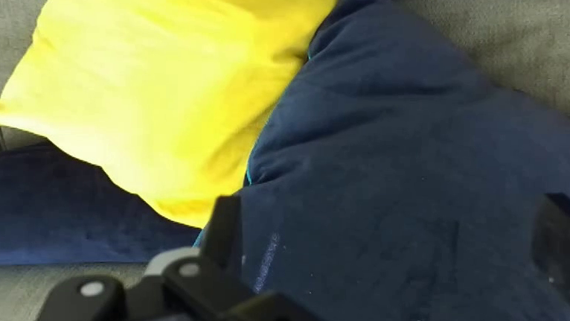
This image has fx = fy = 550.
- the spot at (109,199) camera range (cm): 68.5
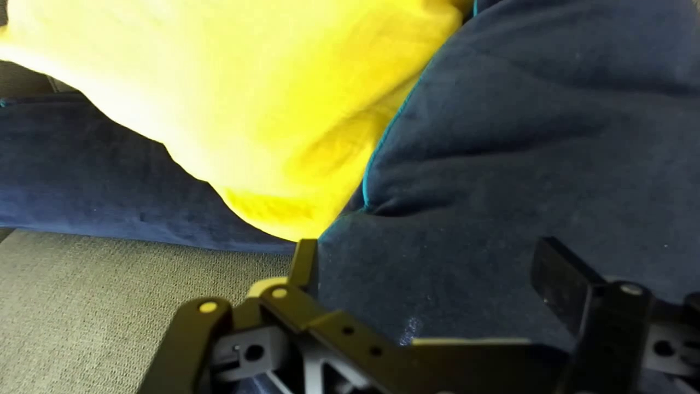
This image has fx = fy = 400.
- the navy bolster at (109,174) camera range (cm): 39.9
